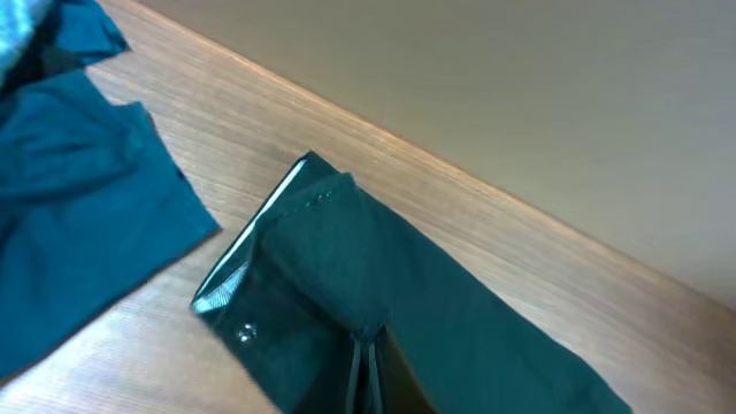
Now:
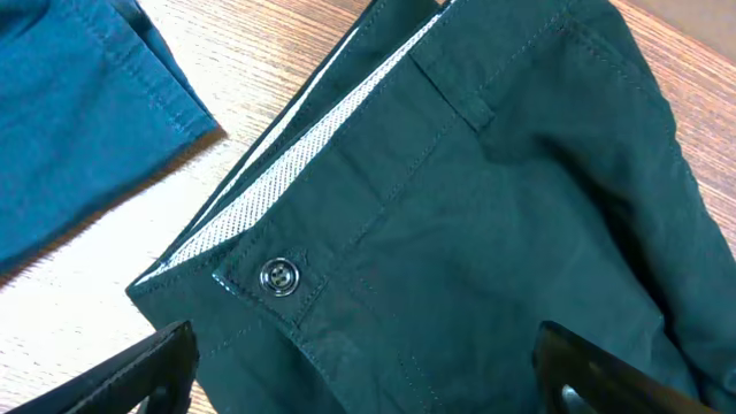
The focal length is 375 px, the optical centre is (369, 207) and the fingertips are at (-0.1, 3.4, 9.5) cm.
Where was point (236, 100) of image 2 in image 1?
[226, 211]
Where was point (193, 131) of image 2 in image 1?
[209, 229]
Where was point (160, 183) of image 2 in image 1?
[189, 256]
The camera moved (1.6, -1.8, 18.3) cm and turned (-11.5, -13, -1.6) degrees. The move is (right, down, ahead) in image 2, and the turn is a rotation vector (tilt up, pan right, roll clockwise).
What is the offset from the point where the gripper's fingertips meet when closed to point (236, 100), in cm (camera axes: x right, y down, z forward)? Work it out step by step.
In image 1: (226, 211)
Lens distortion: small
Without the rotation = (226, 211) rotated by (11.5, 13, 1.6) degrees = (317, 134)
Parallax in x = 317 - 236 = 81 px
Pixels from centre = 317 - 369 = -52 px
Depth = (focal length * move right - pixels from centre * move ahead) / parallax = (375 * 1.6 - (-52) * 18.3) / 81 = (600 - (-951.6)) / 81 = 1551.6 / 81 = 19.2 cm
Right of the camera = (x - centre x) * depth / focal length = (236 - 369) * 19.2 / 375 = -6.8 cm
Down from the camera = (y - centre y) * depth / focal length = (100 - 207) * 19.2 / 375 = -5.5 cm
Offset = (right, down, depth) - fingertips = (-6.8, -5.5, 19.2) - (-0.1, 3.4, 9.5) = (-6.7, -8.9, 9.7) cm
Between the fingers? no
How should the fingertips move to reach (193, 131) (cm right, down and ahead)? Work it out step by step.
In image 1: (209, 229)
Lens distortion: small
Without the rotation = (209, 229) rotated by (11.5, 13, 1.6) degrees = (302, 151)
Parallax in x = 302 - 193 = 109 px
Pixels from centre = 302 - 369 = -67 px
Depth = (focal length * move right - pixels from centre * move ahead) / parallax = (375 * 1.6 - (-67) * 18.3) / 109 = (600 - (-1226.1)) / 109 = 1826.1 / 109 = 16.8 cm
Right of the camera = (x - centre x) * depth / focal length = (193 - 369) * 16.8 / 375 = -7.9 cm
Down from the camera = (y - centre y) * depth / focal length = (131 - 207) * 16.8 / 375 = -3.4 cm
Offset = (right, down, depth) - fingertips = (-7.9, -3.4, 16.8) - (-0.1, 3.4, 9.5) = (-7.8, -6.8, 7.3) cm
Between the fingers? no
